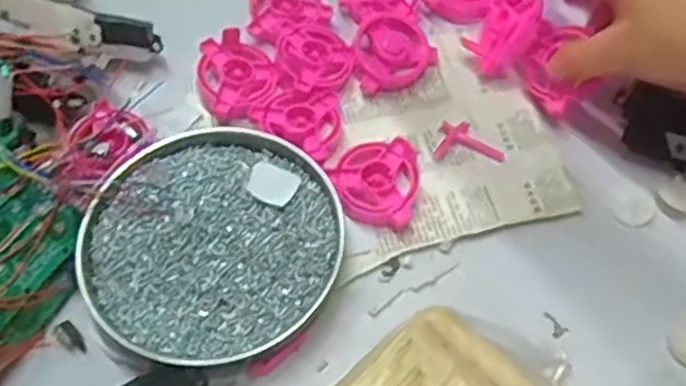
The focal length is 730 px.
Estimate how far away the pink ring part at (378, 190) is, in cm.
41.5
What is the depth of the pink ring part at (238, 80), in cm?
44.8
